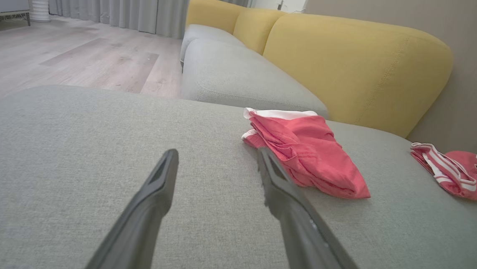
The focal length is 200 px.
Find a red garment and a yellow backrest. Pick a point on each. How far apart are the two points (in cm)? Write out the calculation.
Red garment: pixel (297, 124), depth ≈ 30.8 cm
Yellow backrest: pixel (373, 67), depth ≈ 69.9 cm
Difference across the image ≈ 48.4 cm
Depth difference = 69.9 - 30.8 = 39.1 cm
Distance = √(difference across the image² + depth difference²) = √(48.4² + 39.1²) = 62.2 cm
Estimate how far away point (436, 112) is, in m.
0.74
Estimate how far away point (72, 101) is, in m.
0.36
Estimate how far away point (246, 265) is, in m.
0.19
